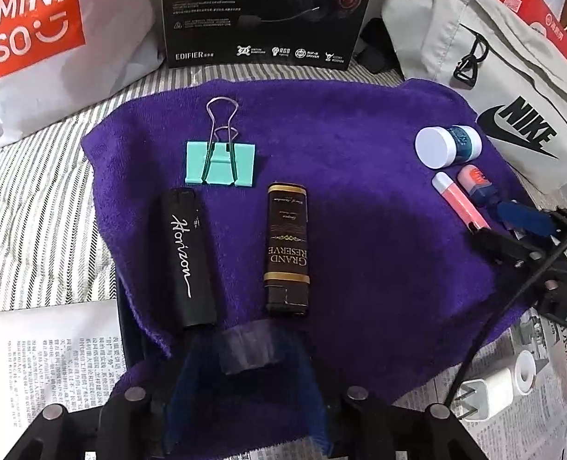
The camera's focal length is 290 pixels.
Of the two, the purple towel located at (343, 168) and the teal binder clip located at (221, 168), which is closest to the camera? teal binder clip
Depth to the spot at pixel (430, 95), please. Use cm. 24.4
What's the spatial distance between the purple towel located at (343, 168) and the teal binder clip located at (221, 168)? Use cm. 8.7
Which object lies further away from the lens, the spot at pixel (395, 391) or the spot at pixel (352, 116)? spot at pixel (352, 116)
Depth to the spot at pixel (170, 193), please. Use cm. 15.1
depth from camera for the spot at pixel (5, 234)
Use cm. 13.4
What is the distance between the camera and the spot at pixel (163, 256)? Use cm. 13.2
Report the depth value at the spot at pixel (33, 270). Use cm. 12.7
